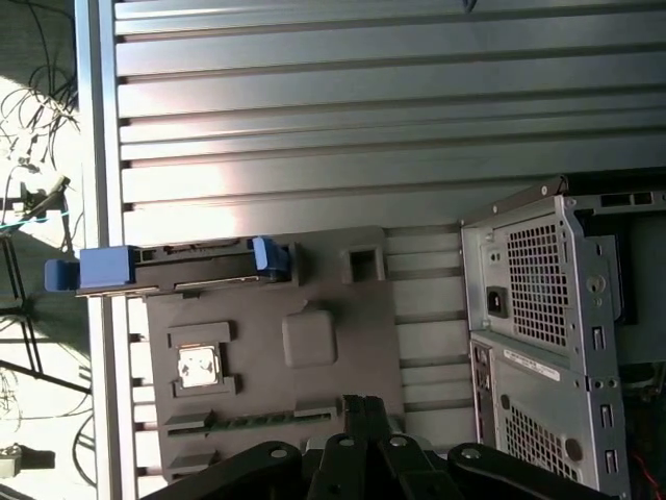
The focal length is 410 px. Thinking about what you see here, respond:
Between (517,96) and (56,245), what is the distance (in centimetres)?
128.3

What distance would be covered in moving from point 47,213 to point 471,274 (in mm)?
1278

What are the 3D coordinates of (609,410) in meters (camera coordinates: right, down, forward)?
(0.136, 0.077, 0.200)

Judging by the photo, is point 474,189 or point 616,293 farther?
point 474,189

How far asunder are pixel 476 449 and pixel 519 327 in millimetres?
219

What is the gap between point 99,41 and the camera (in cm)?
38.4

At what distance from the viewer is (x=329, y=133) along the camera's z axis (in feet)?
1.25

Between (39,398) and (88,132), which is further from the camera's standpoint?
(39,398)

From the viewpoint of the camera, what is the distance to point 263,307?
36.7cm

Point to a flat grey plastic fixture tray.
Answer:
(343, 355)

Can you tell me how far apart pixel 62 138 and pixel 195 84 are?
1.08 meters

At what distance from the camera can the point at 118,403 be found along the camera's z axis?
36.9 centimetres

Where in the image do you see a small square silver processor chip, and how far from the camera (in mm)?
(199, 366), 351 mm

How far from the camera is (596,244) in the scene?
0.20 m

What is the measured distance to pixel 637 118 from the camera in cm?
38.5

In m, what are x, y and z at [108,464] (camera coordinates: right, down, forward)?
(-0.201, 0.187, 0.365)

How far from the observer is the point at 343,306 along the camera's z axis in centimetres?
36.9

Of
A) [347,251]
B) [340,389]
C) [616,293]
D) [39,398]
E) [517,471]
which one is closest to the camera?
[517,471]

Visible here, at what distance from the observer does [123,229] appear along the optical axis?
37.6 centimetres
